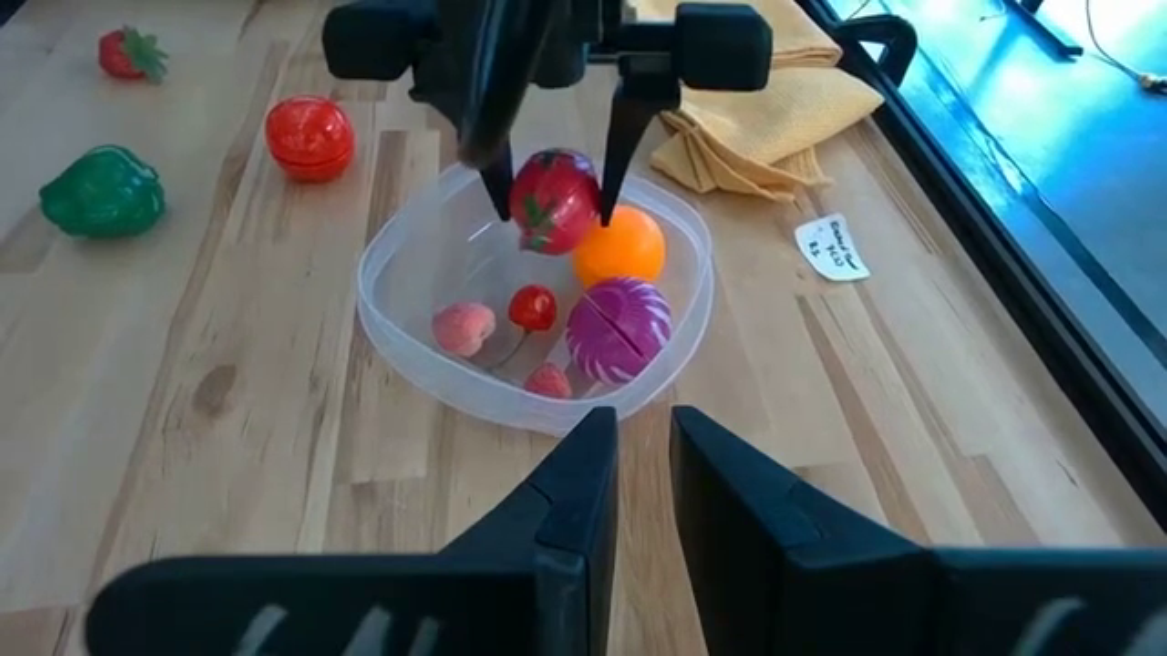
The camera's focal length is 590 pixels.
(1) Would a block dropped immediately to the image-right of the tupperware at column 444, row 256 crowd the space between the tupperware and the small paper tag at column 821, row 235?
Solution: yes
(2) Would pulling the small paper tag at column 821, row 235 toward the tupperware mean dragging it to the right in the image?
Solution: no
